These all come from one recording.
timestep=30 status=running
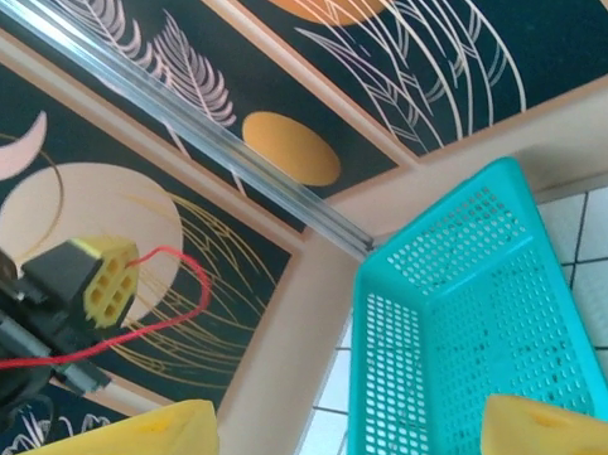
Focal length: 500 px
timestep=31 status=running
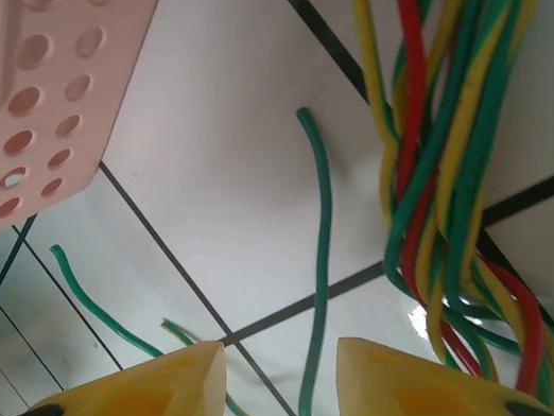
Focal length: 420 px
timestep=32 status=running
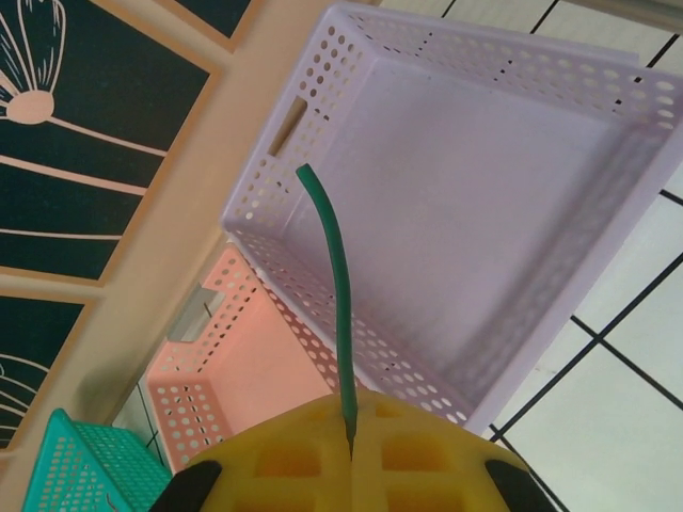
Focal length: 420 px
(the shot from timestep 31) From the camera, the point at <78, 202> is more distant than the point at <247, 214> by 5 cm.
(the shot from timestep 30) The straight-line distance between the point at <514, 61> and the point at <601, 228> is 20 cm.
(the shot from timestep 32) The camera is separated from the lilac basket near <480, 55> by 32 cm.
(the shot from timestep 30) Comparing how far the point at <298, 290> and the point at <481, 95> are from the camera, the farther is the point at <298, 290>.
